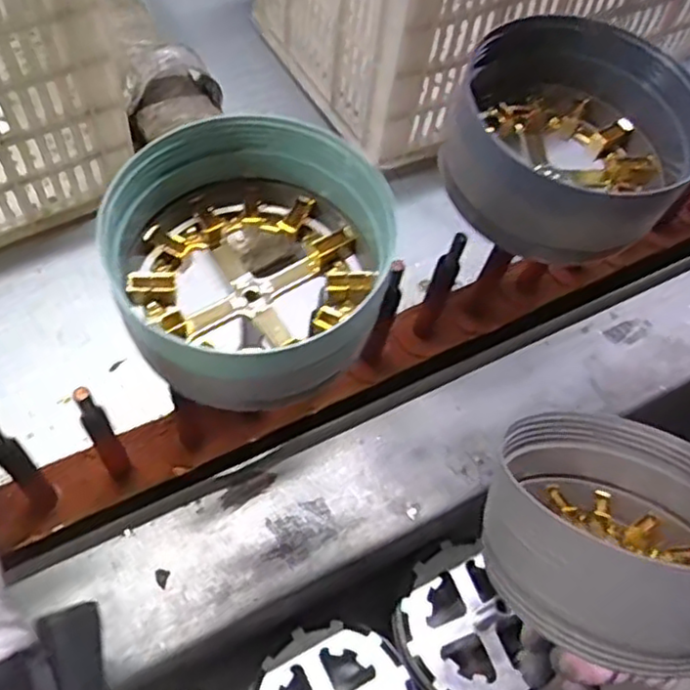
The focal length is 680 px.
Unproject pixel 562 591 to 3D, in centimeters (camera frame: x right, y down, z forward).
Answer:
(10.4, 11.8, 34.7)

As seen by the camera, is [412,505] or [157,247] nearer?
[157,247]

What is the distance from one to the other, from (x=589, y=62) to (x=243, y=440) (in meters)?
0.35

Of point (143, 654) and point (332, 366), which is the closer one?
point (332, 366)

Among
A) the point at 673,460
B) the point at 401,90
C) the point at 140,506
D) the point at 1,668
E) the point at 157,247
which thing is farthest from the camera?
the point at 401,90

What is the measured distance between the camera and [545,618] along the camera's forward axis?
0.36m

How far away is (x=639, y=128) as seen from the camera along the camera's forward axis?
1.416 feet

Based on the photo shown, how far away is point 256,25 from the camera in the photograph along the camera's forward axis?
2.465 feet

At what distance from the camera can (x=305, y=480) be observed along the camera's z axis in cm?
51.6

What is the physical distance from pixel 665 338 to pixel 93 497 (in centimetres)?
48.9

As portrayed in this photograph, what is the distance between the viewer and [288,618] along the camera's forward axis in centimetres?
56.6

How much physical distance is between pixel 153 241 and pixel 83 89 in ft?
0.74

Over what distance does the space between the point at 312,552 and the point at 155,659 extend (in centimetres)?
12.1

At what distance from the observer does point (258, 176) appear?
38.1cm

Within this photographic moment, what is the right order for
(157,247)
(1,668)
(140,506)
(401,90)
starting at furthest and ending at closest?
(401,90)
(140,506)
(157,247)
(1,668)

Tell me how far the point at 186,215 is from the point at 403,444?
0.26 meters

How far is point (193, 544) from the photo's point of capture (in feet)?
1.58

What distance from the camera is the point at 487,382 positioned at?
570 mm

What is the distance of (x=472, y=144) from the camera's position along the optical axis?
0.36 m

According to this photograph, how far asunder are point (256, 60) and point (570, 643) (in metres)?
0.66

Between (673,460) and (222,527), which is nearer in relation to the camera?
(673,460)

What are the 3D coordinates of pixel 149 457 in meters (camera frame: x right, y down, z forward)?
(-0.141, 0.080, 0.482)

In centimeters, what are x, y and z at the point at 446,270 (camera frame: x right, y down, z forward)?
(7.1, -5.4, 48.4)
